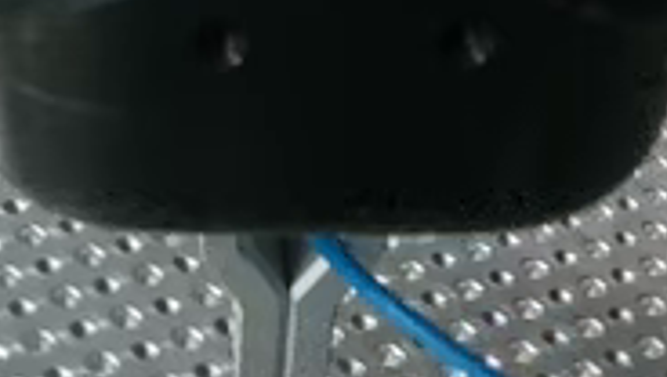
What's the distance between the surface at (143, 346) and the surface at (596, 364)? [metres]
~0.144 m
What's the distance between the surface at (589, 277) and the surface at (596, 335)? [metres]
~0.025 m
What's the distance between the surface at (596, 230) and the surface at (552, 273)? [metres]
~0.033 m
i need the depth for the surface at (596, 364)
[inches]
The camera is 14.1 in from the surface at (596, 364).
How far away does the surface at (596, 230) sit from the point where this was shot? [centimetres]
Around 41.0 cm.
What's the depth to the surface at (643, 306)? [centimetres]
About 38.9 cm from the camera.
